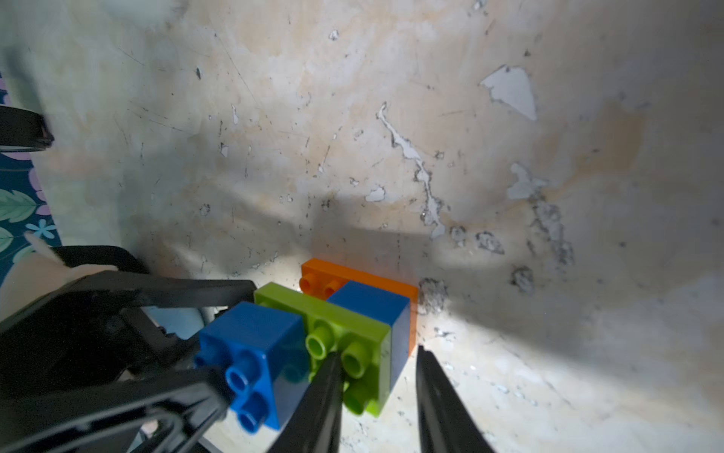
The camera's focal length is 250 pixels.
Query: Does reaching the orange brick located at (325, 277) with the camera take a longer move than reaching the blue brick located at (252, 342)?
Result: yes
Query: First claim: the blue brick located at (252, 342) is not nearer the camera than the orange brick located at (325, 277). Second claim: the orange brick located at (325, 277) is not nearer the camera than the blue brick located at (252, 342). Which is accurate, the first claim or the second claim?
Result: the second claim
